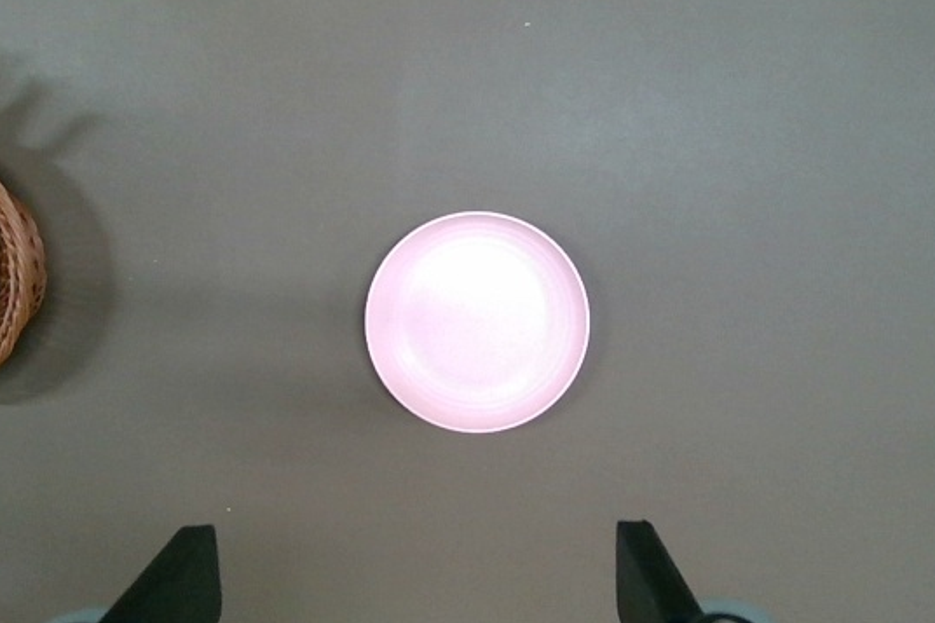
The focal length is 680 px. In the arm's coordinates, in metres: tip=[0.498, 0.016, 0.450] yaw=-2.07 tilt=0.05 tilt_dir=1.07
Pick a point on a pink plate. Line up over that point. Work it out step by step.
Pink plate: pixel (477, 306)
Where the gripper would land: (471, 299)
Error right in the picture ≈ 0.004 m
Error up in the picture ≈ -0.006 m
Picture right, in the arm's axes = (cos(yaw), sin(yaw)) = (cos(-2.07), sin(-2.07)) = (-0.479, -0.878)
Picture up, in the arm's axes = (-sin(yaw), cos(yaw)) = (0.878, -0.479)
Move = error right × picture right + error up × picture up = 0.004 × (-0.479, -0.878) + (-0.006) × (0.878, -0.479) = (-0.007, -0.001) m
Goal = tip + move = (0.498, 0.016) + (-0.007, -0.001) = (0.491, 0.015) m
Distance to move = √((-0.007)² + (-0.001)²) = 0.007 m
Lined up before the move (within 0.02 m)? 0.007 < 0.02, so yes
